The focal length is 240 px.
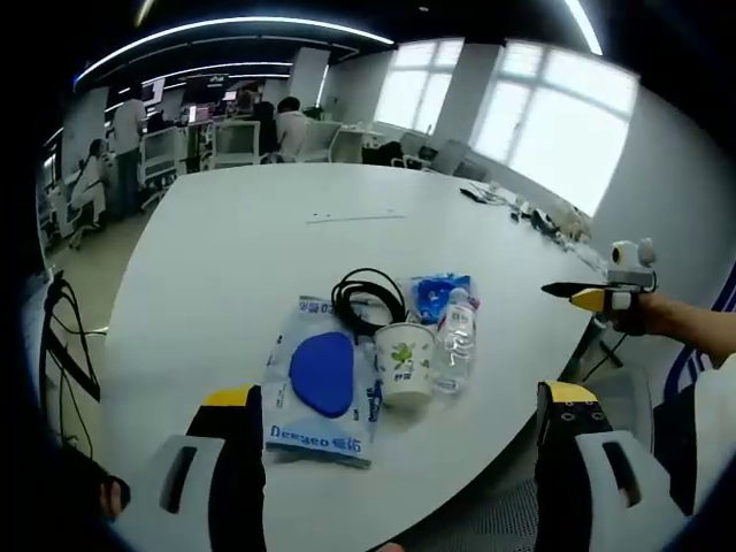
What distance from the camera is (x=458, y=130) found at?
2.599m

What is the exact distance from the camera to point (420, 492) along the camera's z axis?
18.0 cm

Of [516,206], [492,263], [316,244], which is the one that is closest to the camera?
[316,244]

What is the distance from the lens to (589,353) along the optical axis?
3.081ft

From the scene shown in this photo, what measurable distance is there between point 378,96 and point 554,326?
15.882 ft

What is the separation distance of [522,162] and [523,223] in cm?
166.8

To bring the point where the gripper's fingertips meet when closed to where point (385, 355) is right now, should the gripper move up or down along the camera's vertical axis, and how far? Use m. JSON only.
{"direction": "down", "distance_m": 0.027}

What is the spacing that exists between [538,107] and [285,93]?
5.251 m

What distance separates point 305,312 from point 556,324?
1.721 ft

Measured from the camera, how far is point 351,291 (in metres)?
0.346

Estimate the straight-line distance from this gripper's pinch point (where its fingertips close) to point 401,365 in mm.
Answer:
125

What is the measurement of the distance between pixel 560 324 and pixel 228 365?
0.646 m

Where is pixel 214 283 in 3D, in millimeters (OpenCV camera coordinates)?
(-290, -2, 319)

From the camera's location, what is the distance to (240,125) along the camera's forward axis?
1352 millimetres

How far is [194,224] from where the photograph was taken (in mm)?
420

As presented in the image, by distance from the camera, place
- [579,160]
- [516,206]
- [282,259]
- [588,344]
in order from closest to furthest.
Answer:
[282,259], [588,344], [516,206], [579,160]

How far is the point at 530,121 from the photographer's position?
6.190 feet

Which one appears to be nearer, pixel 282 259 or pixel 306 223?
pixel 282 259

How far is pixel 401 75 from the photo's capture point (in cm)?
305.2

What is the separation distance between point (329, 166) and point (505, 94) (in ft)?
8.245

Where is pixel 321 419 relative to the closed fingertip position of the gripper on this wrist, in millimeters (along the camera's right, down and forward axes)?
(-71, 89, 92)

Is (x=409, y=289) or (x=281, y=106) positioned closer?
(x=409, y=289)

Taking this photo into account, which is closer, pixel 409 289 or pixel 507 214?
pixel 409 289

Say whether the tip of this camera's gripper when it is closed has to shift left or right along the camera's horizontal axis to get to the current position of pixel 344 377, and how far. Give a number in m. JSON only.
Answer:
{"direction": "left", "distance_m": 0.052}

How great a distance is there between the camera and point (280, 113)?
1.695 metres

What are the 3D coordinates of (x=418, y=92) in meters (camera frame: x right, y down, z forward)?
(0.403, -3.039, 2.964)

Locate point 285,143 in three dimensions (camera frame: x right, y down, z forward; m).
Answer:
(-0.976, -1.290, 1.797)
